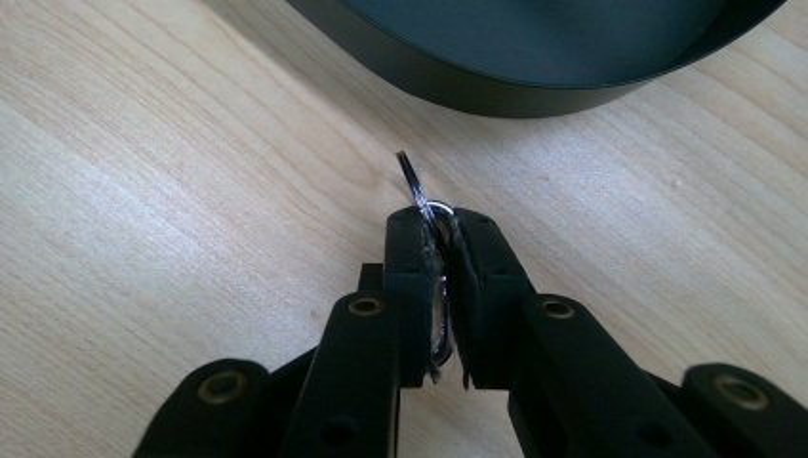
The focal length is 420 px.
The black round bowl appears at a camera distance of 11.9 cm.
